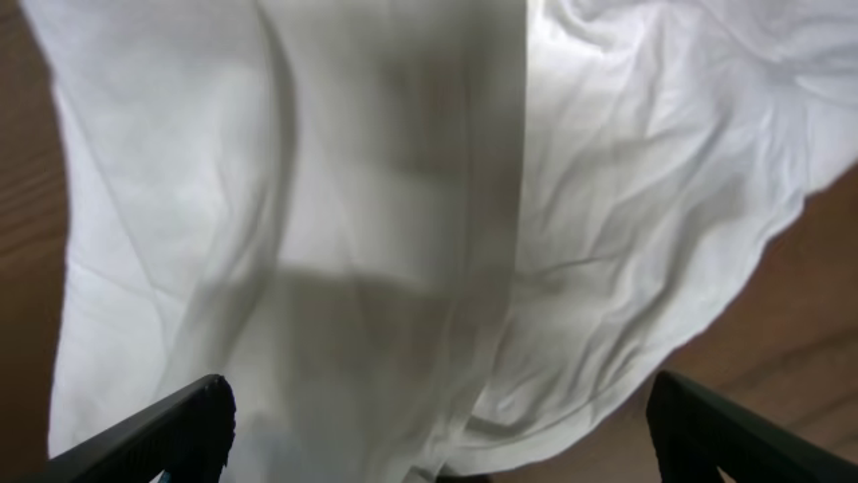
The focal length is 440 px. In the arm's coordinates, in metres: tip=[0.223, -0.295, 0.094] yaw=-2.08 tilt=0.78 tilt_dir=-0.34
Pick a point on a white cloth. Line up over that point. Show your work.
White cloth: pixel (433, 255)
Spot straight below the gripper: (469, 390)
Error right in the image ≈ -0.016 m
Error up in the image ≈ 0.061 m
Image right, in the arm's axes = (cos(yaw), sin(yaw)) = (cos(-2.08), sin(-2.08)) = (-0.487, -0.873)
Image up, in the arm's axes = (-sin(yaw), cos(yaw)) = (0.873, -0.487)
Move = error right × image right + error up × image up = -0.016 × (-0.487, -0.873) + 0.061 × (0.873, -0.487) = (0.061, -0.016) m
Target = tip + move = (0.223, -0.295) + (0.061, -0.016) = (0.284, -0.311) m
Length of the move = √(0.061² + (-0.016)²) = 0.063 m
Lined up before moving (within 0.02 m)? 0.063 ≥ 0.02, so no
